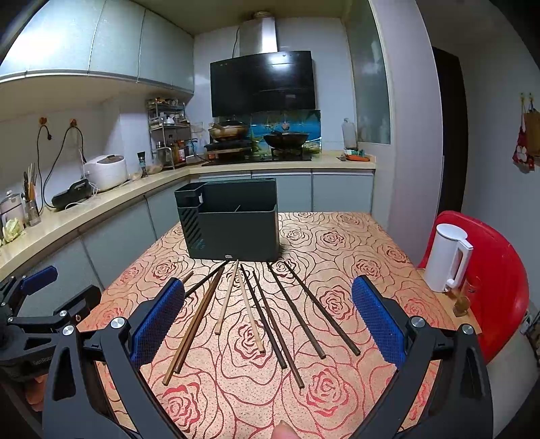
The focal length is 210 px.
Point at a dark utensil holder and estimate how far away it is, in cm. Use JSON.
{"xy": [229, 220], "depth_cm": 40.8}
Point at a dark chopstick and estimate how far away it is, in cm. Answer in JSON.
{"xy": [329, 317], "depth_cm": 27.3}
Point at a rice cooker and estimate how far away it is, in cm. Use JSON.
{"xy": [105, 171], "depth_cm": 89.8}
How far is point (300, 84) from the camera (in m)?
1.35
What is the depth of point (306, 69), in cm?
128.6
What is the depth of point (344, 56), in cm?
126.1
